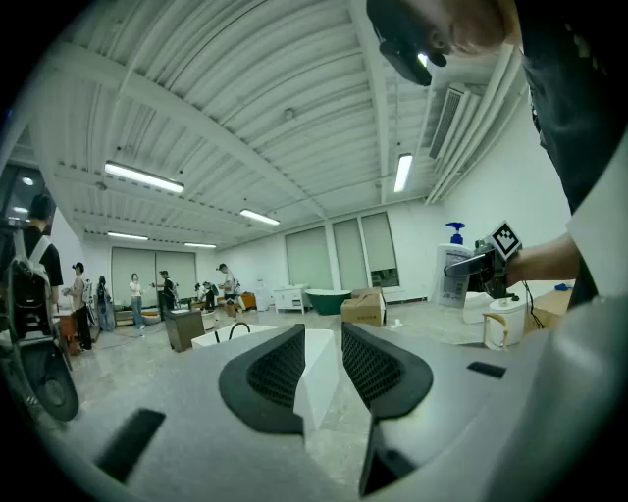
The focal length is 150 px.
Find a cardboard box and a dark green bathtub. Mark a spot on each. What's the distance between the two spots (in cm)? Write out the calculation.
Cardboard box: pixel (363, 310), depth ≈ 253.1 cm
Dark green bathtub: pixel (339, 299), depth ≈ 356.2 cm
Offset across the image ≈ 33.4 cm
Depth offset = 356.2 − 253.1 = 103.1 cm
Distance = √(offset across the image² + depth offset²) = √(33.4² + 103.1²) = 108.4 cm
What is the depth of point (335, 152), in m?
2.019
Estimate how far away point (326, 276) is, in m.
4.530
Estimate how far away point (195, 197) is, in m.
2.373
